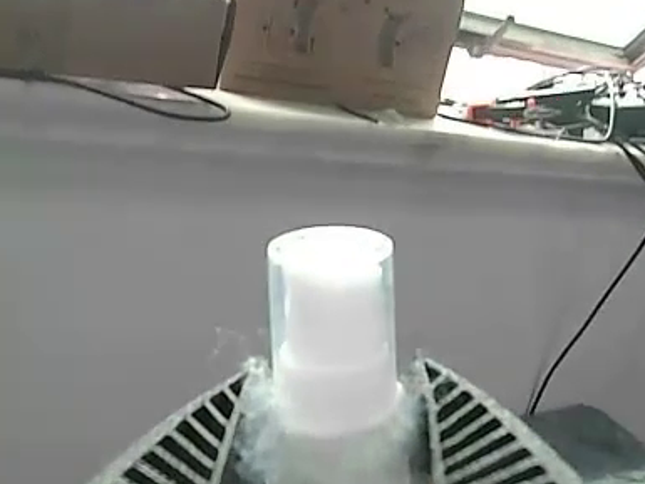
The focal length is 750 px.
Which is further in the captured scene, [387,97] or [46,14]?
[387,97]

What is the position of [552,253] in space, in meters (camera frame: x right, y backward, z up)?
(0.211, -0.699, -0.011)

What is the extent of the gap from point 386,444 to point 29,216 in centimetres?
37.4

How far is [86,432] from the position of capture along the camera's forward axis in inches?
19.64

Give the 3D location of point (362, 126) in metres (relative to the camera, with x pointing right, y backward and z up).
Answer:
(0.027, -0.511, 0.077)

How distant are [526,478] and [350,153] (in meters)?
0.430

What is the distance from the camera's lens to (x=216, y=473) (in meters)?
0.105

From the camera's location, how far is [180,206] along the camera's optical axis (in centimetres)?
48.7

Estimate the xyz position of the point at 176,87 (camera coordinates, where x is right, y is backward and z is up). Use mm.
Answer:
(-83, -433, 87)

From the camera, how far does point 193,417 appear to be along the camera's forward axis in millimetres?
119

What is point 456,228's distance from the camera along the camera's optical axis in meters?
0.625

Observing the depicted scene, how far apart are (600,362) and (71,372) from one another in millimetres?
543

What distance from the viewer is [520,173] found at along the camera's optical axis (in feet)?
2.063

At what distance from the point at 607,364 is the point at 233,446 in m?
0.750

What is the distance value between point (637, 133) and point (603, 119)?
0.153 ft

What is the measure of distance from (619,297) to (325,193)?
378 millimetres

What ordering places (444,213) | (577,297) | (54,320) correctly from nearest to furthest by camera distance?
(54,320), (444,213), (577,297)

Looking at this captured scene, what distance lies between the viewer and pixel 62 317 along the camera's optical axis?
0.468 metres

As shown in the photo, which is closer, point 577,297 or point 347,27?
point 347,27

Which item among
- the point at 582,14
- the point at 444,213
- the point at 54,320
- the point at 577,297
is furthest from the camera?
the point at 582,14

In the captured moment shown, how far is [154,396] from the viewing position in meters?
0.520

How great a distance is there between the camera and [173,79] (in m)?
0.414
